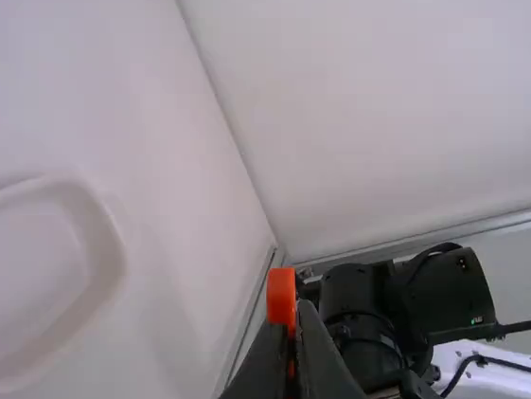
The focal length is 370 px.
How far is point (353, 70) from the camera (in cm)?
85.1
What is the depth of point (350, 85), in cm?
86.5
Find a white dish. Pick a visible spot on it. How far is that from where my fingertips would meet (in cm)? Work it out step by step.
Where the fingertips would meet: at (291, 322), depth ≈ 9.5 cm
White dish: at (52, 256), depth ≈ 37.0 cm
Forward = object depth - fingertip depth = 37.0 - 9.5 = 27.5 cm
Right of the fingertips ≈ -24.0 cm
Down from the fingertips ≈ 3.4 cm
Total distance = √(forward² + right² + down²) = √(27.5² + (-24.0)² + 3.4²) = 36.7 cm
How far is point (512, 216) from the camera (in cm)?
87.2
